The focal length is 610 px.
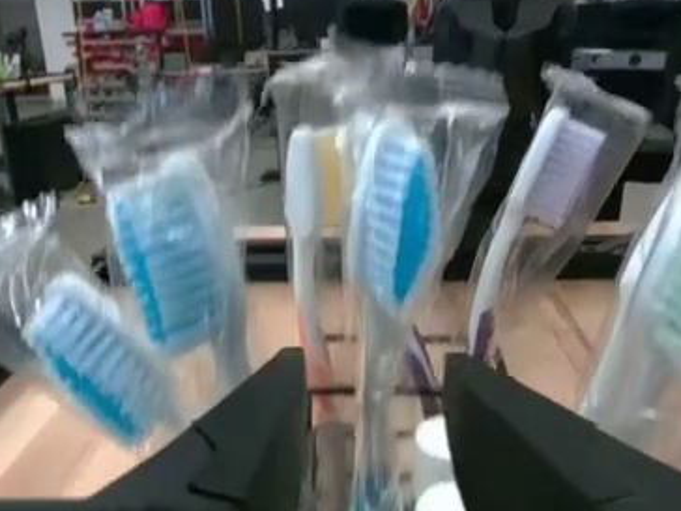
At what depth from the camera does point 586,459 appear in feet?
0.220

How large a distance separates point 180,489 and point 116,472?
0.297 m

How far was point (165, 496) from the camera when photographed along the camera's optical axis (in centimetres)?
5.7

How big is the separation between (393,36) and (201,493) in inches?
13.11

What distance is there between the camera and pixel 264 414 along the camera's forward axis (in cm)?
7.8

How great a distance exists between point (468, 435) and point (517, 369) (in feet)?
1.134

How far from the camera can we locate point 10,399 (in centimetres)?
38.2

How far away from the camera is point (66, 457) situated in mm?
329

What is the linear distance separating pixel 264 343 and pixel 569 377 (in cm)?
21.9

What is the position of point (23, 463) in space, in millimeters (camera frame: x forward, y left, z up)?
(326, 176, -115)

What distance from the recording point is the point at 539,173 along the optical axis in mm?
171

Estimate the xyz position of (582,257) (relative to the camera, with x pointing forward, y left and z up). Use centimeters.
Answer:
(55.9, -22.0, -0.2)

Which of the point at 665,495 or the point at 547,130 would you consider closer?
the point at 665,495

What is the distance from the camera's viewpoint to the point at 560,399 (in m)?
0.386

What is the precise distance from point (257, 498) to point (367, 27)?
0.332 m

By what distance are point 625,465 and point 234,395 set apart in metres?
0.049

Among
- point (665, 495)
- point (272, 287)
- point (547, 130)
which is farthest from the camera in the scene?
point (272, 287)

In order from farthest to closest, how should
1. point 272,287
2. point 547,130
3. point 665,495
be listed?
1. point 272,287
2. point 547,130
3. point 665,495

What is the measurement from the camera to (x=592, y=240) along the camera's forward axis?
1.954 ft

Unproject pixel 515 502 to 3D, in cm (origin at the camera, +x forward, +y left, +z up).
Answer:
(7.6, -2.2, -3.1)

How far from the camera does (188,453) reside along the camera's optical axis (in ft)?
0.219
